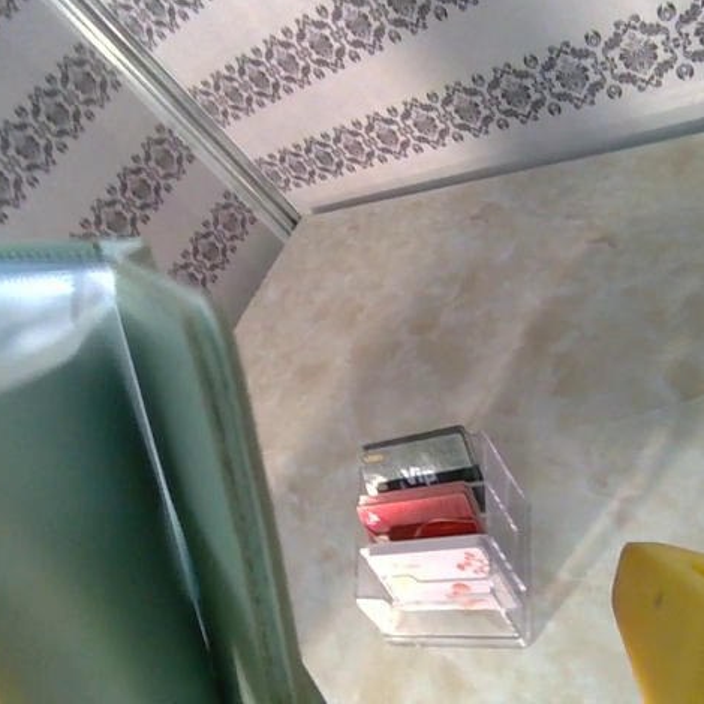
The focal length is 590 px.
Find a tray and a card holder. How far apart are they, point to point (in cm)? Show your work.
Tray: at (510, 575), depth: about 36.1 cm
Card holder: at (60, 480), depth: about 7.1 cm
Offset in the image plane: about 18.3 cm
Depth offset = 36.1 - 7.1 = 29.0 cm
Straight-line distance = sqrt(offset in the image plane^2 + depth offset^2) = sqrt(18.3^2 + 29.0^2) = 34.3 cm
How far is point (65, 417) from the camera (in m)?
0.072
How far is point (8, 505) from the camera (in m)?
0.065
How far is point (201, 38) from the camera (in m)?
0.721
